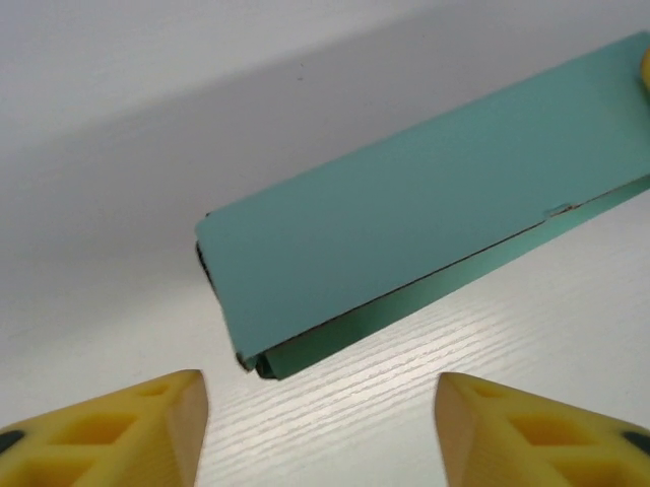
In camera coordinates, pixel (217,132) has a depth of 7.4in.
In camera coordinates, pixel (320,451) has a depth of 8.1in.
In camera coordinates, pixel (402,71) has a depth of 8.1in.
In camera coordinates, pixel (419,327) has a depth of 8.4in.
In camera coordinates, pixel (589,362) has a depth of 9.3in.
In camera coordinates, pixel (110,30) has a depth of 7.0in.
